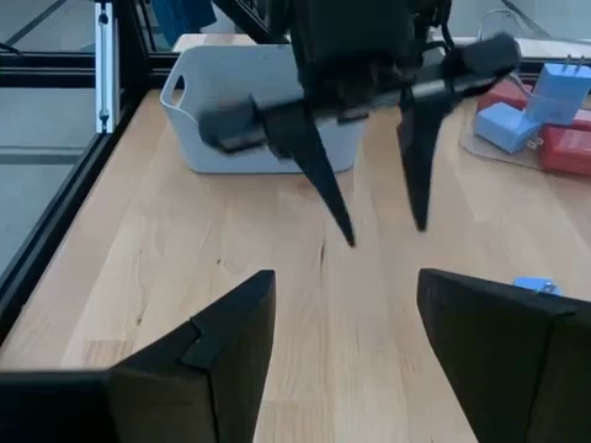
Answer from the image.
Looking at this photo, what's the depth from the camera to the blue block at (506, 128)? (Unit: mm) 435 millimeters, roughly.
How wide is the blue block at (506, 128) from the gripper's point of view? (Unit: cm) 6.0 centimeters
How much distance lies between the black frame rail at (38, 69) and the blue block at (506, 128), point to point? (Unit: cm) About 61.0 centimeters, straight-line.
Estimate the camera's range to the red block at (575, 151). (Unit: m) Its depth is about 0.408 meters.
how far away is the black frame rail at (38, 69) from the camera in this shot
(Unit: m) 0.546 meters.
